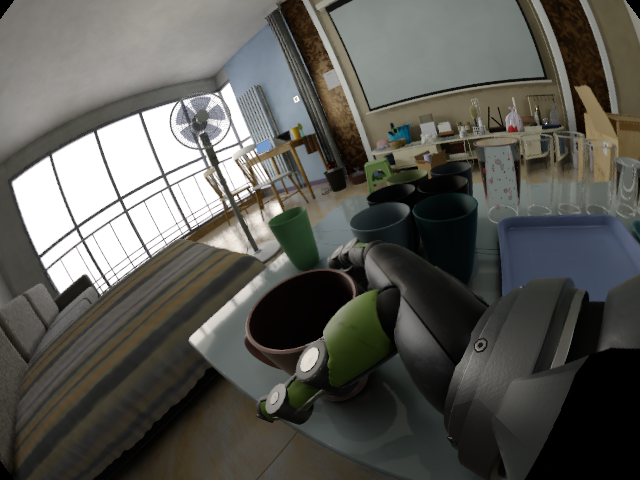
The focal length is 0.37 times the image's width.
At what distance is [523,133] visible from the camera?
4.247 ft

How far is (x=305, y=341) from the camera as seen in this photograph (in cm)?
20.8

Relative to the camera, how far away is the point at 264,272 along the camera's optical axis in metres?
0.467

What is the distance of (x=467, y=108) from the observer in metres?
1.728

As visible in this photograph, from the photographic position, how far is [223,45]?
2.465 metres

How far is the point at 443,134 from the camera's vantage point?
1.772 metres

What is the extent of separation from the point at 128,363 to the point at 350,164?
2.897 m

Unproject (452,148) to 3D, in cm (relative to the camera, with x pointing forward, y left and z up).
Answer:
(191.5, -129.3, 89.3)

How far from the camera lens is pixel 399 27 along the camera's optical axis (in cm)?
154.1

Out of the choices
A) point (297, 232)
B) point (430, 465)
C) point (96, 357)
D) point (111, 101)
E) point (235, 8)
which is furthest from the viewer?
point (111, 101)

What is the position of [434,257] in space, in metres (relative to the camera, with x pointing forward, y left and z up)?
(0.225, -0.120, -0.018)

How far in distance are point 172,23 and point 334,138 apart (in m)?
2.520

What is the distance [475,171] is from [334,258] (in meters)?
2.210

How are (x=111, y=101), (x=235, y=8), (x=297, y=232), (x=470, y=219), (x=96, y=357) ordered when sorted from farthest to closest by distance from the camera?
1. (x=111, y=101)
2. (x=235, y=8)
3. (x=96, y=357)
4. (x=297, y=232)
5. (x=470, y=219)

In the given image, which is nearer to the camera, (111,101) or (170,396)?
(170,396)

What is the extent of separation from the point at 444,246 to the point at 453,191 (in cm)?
8.1

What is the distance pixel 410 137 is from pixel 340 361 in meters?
2.564

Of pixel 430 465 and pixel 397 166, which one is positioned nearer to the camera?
pixel 430 465

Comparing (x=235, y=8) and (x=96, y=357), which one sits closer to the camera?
(x=96, y=357)

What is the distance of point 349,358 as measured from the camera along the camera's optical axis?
0.083 metres

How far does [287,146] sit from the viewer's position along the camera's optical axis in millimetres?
2584

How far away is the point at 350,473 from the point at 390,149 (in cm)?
246.8

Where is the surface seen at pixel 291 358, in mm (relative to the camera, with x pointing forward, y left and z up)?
(126, 17, -70)
